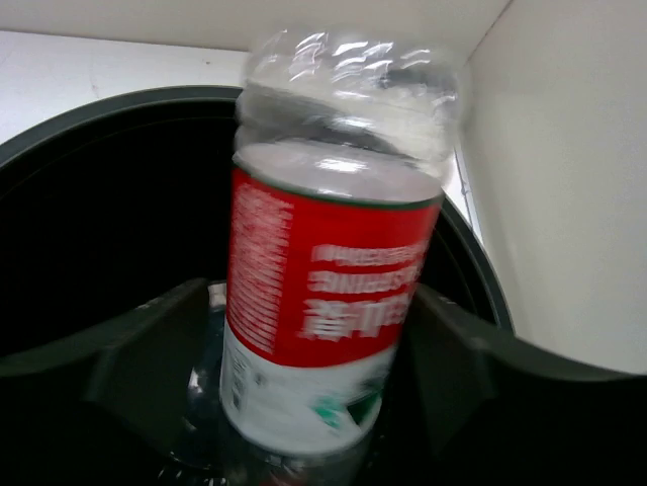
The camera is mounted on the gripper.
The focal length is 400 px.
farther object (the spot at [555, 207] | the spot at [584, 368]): the spot at [555, 207]
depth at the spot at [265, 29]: 0.496 m
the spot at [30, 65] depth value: 0.443 m
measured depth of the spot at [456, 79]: 0.598 m
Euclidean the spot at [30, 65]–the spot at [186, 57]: 0.170 m
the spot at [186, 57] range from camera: 0.495 m
